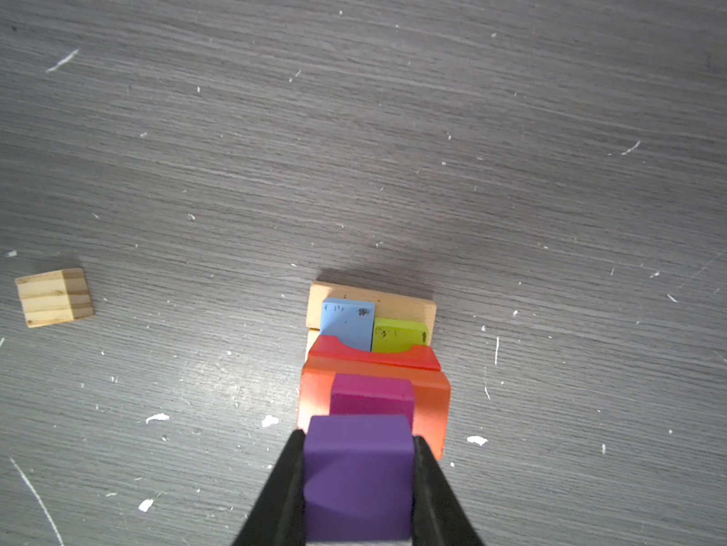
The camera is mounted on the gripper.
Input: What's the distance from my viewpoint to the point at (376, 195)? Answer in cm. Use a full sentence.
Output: The z-distance from the camera to the point at (376, 195) is 18.6 cm.
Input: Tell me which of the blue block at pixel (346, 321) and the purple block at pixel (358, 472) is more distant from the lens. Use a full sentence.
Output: In this photo, of the blue block at pixel (346, 321) and the purple block at pixel (358, 472), the more distant one is the blue block.
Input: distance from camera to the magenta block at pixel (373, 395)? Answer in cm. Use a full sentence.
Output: The range from the camera to the magenta block at pixel (373, 395) is 10.6 cm.
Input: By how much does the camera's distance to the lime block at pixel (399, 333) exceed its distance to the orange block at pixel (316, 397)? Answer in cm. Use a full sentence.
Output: Behind the orange block at pixel (316, 397), at a greater camera distance, sits the lime block at pixel (399, 333), by 4.2 cm.
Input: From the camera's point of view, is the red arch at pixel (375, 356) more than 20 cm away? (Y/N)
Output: N.
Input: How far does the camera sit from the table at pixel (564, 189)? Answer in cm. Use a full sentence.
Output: The table at pixel (564, 189) has a depth from the camera of 18.1 cm.
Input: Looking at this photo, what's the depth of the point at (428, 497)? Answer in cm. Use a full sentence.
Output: The distance between the lens and the point at (428, 497) is 6.8 cm.
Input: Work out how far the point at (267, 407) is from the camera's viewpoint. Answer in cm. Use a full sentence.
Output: Relative to the camera, the point at (267, 407) sits at a depth of 20.1 cm.
